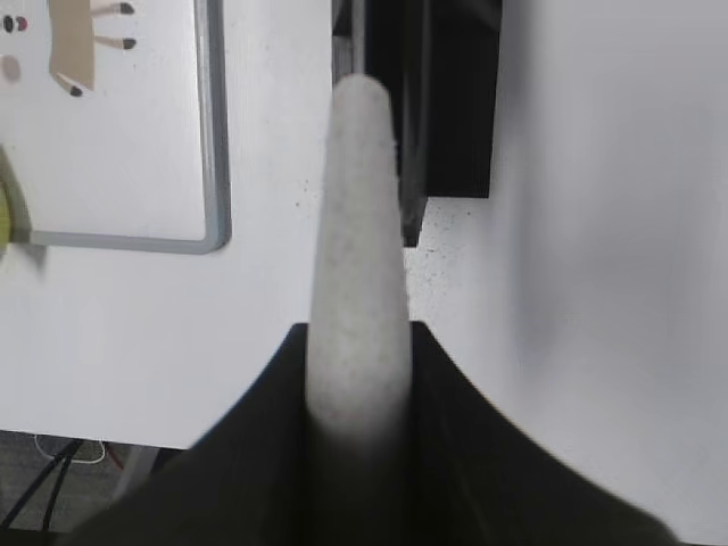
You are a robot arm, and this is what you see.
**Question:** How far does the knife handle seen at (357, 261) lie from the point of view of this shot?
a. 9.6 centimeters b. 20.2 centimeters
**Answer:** a

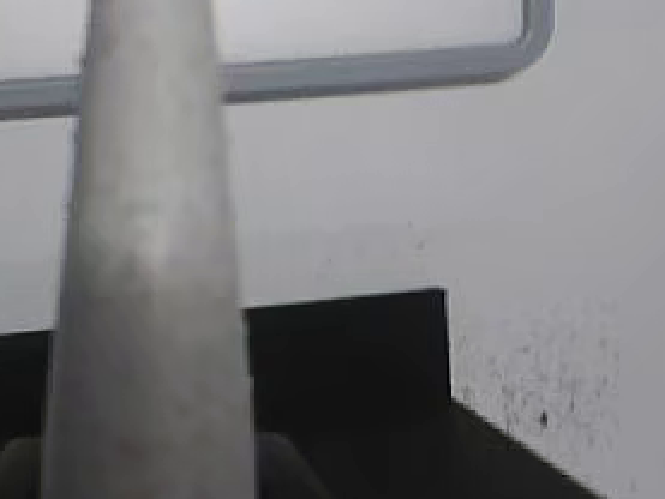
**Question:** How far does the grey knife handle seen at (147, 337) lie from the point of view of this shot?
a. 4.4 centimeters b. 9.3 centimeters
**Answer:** b

